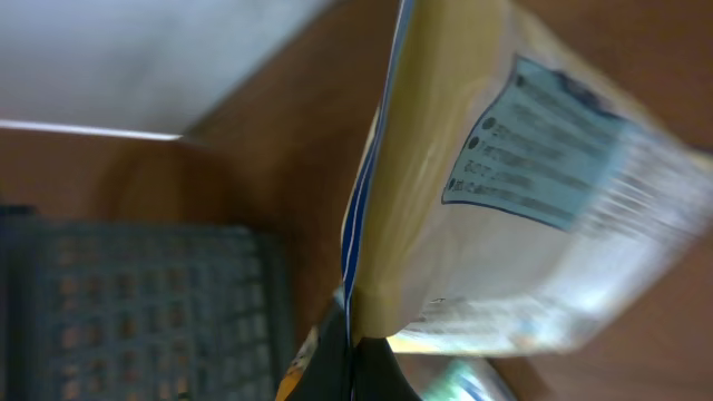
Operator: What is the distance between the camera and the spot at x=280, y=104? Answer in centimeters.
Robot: Depth: 48.8 centimeters.
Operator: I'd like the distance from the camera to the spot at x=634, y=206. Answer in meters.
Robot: 0.205 meters, roughly.
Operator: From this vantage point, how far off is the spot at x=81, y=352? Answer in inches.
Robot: Estimated at 11.6 inches.
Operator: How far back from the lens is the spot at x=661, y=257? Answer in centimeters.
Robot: 19.8 centimeters, roughly.
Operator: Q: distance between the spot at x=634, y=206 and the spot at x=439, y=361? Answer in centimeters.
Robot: Straight line: 18.8 centimeters.
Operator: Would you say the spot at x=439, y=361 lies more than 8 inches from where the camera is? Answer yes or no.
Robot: yes
